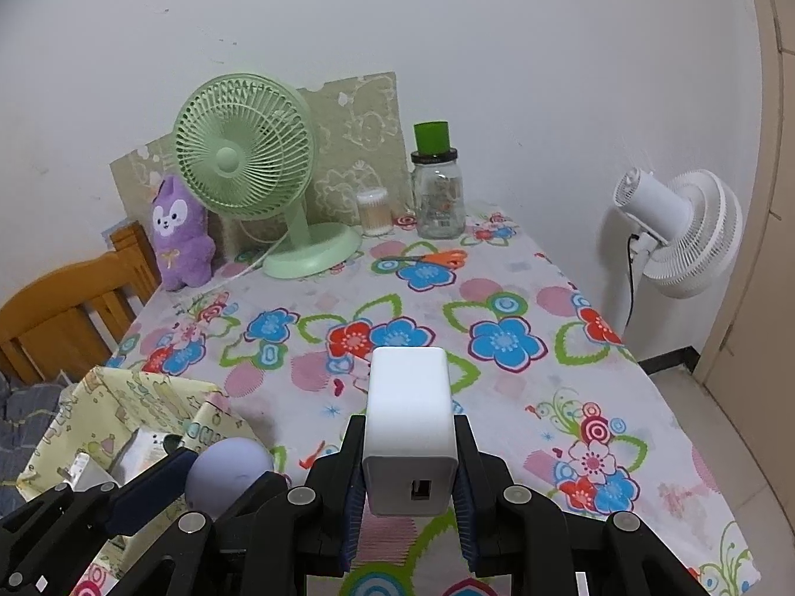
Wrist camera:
The side of the image the fan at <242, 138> must move toward to reach the white charger block at <408, 459> is the right.
the depth move for the white charger block at <408, 459> to reach the fan, relative to the camera, is farther
To reach the horizontal middle of the picture, the lilac oval gadget must slide right.
